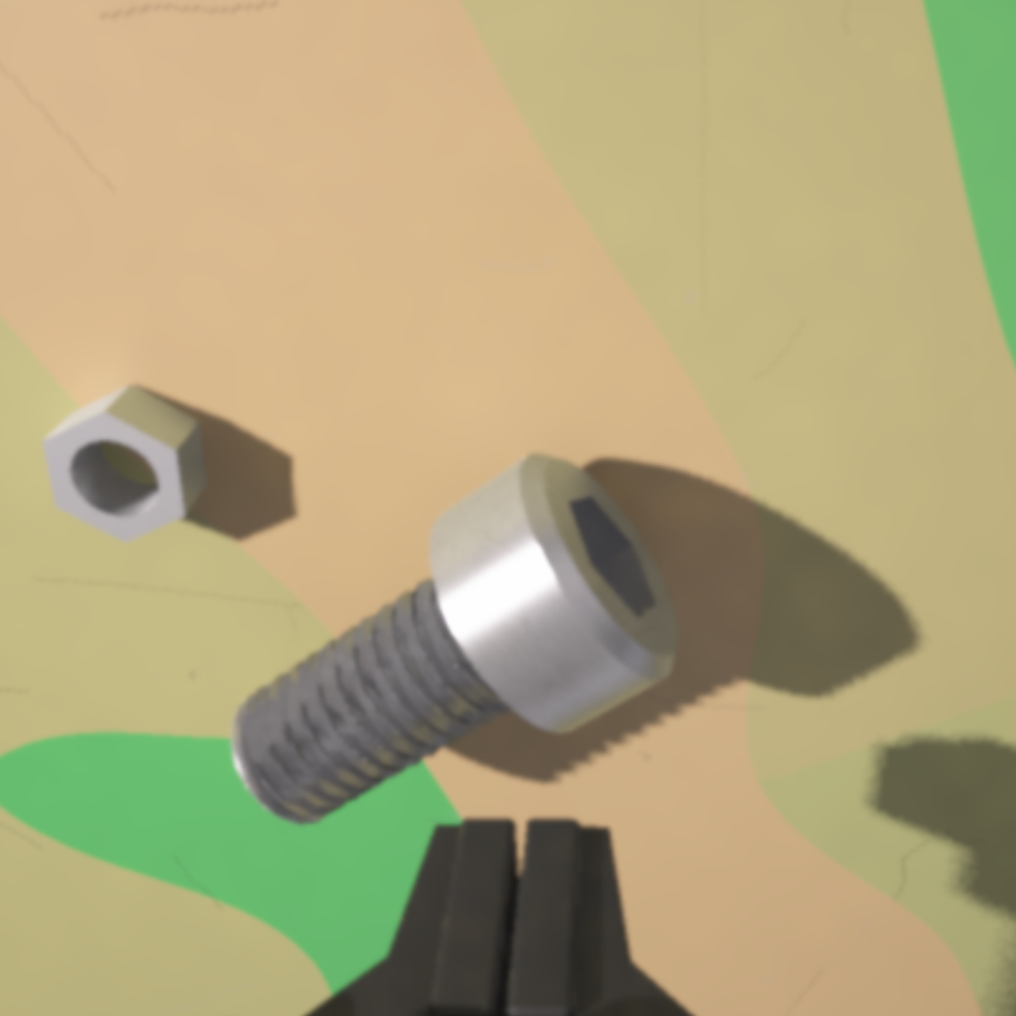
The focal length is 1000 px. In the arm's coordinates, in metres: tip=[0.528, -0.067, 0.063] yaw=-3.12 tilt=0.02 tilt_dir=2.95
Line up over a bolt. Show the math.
Bolt: at (501, 617)
Going straight down, the gripper lands at: (542, 627)
Error right in the picture ≈ -0.002 m
Error up in the picture ≈ 0.023 m
Picture right, in the arm's axes = (cos(yaw), sin(yaw)) = (cos(-3.12), sin(-3.12)) = (-1.000, -0.022)
Picture up, in the arm's axes = (-sin(yaw), cos(yaw)) = (0.022, -1.000)
Move = error right × picture right + error up × picture up = -0.002 × (-1.000, -0.022) + 0.023 × (0.022, -1.000) = (0.003, -0.023) m
New position = tip + move = (0.528, -0.067) + (0.003, -0.023) = (0.531, -0.090) m
Length of the move = √(0.003² + (-0.023)²) = 0.023 m
Already lined up (within 0.02 m)? 0.023 ≥ 0.02, so no
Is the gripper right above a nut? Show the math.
Nut: at (114, 491)
Going straight down, the gripper lands at: (542, 627)
Error right in the picture ≈ -0.053 m
Error up in the picture ≈ 0.025 m
Picture right, in the arm's axes = (cos(yaw), sin(yaw)) = (cos(-3.12), sin(-3.12)) = (-1.000, -0.022)
Picture up, in the arm's axes = (-sin(yaw), cos(yaw)) = (0.022, -1.000)
Move = error right × picture right + error up × picture up = -0.053 × (-1.000, -0.022) + 0.025 × (0.022, -1.000) = (0.054, -0.024) m
New position = tip + move = (0.528, -0.067) + (0.054, -0.024) = (0.582, -0.091) m
Length of the move = √(0.054² + (-0.024)²) = 0.059 m
Lined up (within 0.02 m)? 0.059 ≥ 0.02, so no
